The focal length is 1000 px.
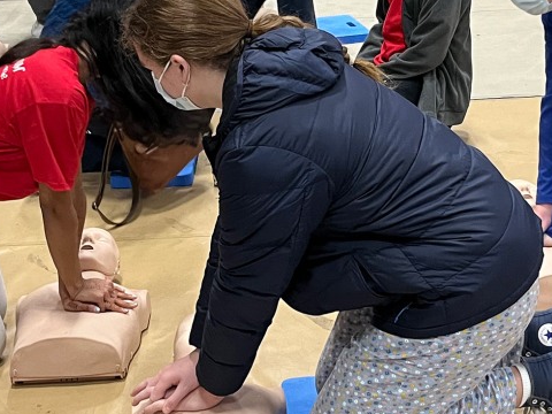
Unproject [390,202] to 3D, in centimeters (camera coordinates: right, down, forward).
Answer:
(19, -1, 170)

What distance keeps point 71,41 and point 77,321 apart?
26.3 inches

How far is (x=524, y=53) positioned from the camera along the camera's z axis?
441 cm

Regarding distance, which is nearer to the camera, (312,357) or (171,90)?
(171,90)

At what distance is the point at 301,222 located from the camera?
164 centimetres

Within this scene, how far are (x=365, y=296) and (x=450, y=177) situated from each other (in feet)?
0.84

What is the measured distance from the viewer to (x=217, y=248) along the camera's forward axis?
6.18 feet

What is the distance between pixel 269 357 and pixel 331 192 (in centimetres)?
91

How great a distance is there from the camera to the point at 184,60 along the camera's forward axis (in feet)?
5.44

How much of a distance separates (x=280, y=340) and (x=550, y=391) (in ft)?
2.44

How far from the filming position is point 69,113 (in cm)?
208

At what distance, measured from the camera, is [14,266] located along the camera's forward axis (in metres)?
2.91

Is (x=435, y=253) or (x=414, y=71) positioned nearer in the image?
(x=435, y=253)

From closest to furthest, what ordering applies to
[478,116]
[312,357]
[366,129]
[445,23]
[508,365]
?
[366,129], [508,365], [312,357], [445,23], [478,116]

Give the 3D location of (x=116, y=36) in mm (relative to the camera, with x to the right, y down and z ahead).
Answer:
(-330, -353, 2057)

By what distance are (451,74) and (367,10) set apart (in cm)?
194

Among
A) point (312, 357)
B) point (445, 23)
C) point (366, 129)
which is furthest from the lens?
point (445, 23)

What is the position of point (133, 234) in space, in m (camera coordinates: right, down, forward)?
(-0.44, 0.08, 3.08)

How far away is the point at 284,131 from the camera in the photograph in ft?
5.20

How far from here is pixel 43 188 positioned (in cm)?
217

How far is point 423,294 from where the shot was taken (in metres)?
1.77

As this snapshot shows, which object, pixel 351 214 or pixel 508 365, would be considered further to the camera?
pixel 508 365

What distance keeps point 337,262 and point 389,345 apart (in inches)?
8.1
